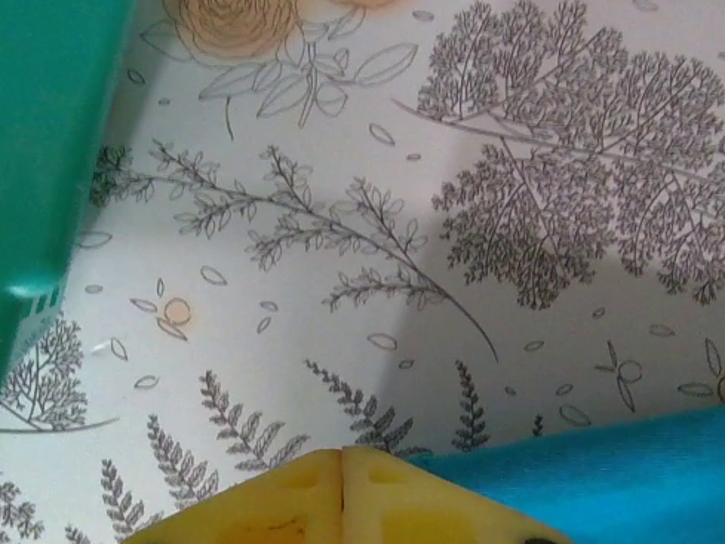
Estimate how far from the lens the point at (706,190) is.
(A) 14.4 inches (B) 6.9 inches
B
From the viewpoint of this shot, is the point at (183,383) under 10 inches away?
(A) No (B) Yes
B
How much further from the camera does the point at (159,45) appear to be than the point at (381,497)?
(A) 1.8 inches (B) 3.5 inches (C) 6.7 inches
B
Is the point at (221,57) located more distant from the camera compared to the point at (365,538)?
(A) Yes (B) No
A
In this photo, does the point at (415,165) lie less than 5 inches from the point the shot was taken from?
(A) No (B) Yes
A
